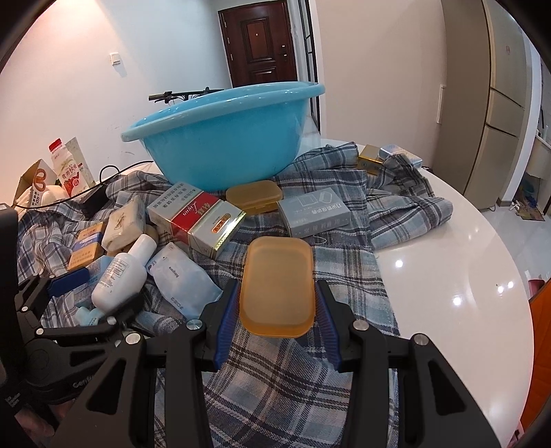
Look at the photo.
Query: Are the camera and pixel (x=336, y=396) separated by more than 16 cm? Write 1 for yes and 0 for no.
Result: 0
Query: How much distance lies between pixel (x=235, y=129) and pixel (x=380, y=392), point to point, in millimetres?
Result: 217 mm
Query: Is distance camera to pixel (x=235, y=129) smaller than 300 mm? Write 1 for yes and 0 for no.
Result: 1
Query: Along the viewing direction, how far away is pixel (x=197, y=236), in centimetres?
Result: 17.7 cm
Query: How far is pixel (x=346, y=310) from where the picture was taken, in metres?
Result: 0.084 m
